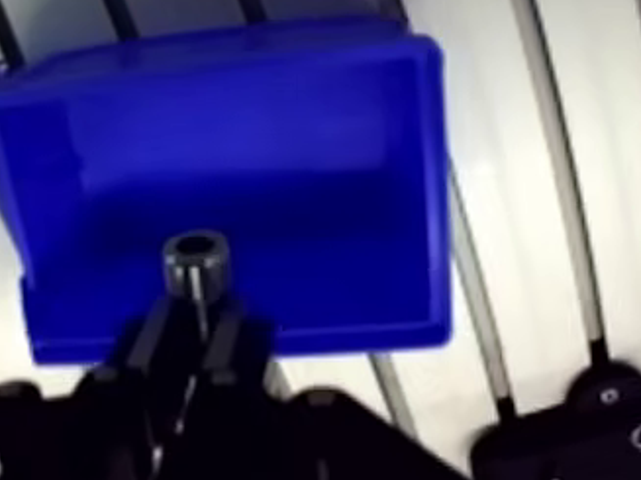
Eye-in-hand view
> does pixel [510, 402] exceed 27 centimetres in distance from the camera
yes
